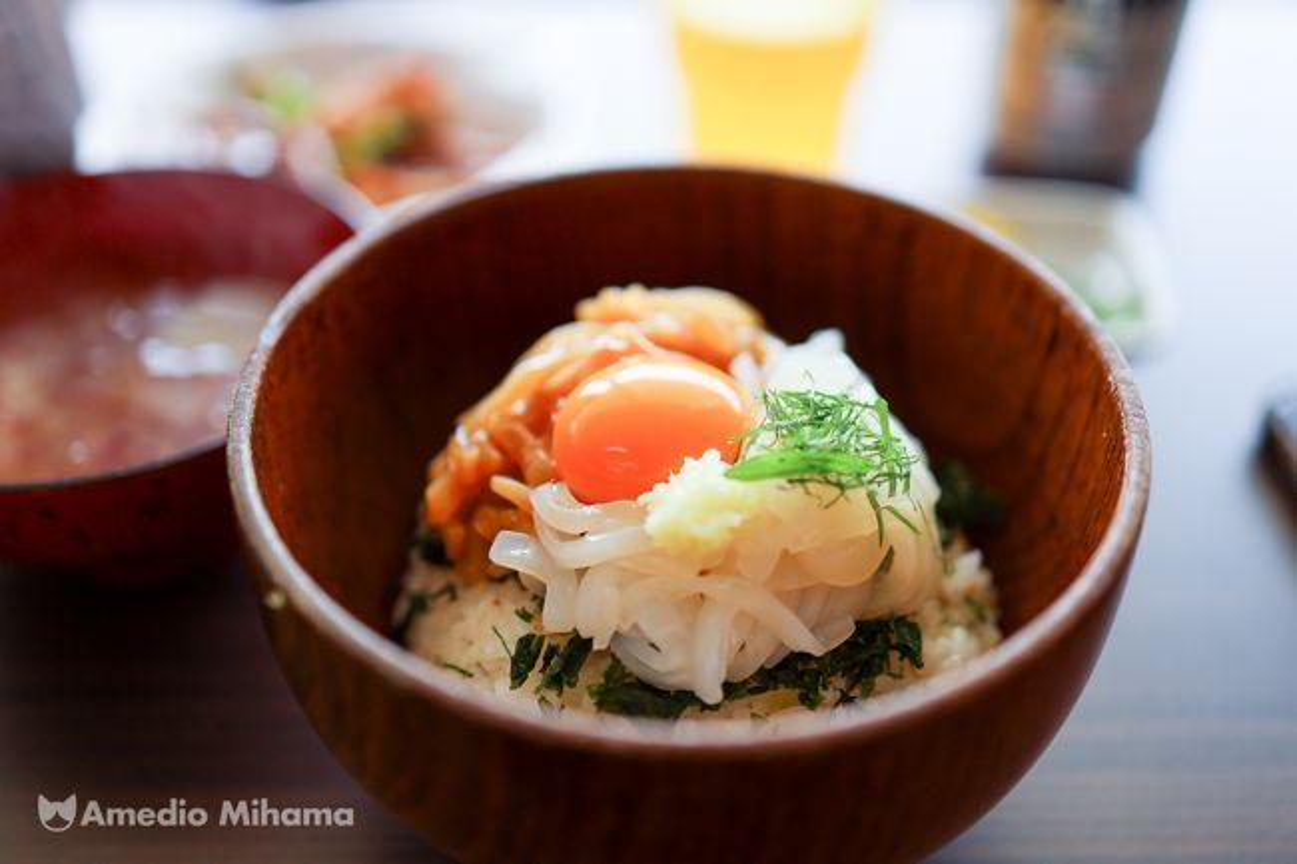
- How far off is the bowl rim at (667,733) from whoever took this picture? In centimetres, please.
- Around 27.4cm.
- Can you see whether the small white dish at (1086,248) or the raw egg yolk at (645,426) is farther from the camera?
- The small white dish is further.
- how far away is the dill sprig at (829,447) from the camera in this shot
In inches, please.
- Roughly 12.8in.
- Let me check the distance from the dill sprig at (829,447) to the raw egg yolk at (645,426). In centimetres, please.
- Somewhere around 3.2cm.
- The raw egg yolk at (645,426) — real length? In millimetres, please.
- About 35mm, I think.
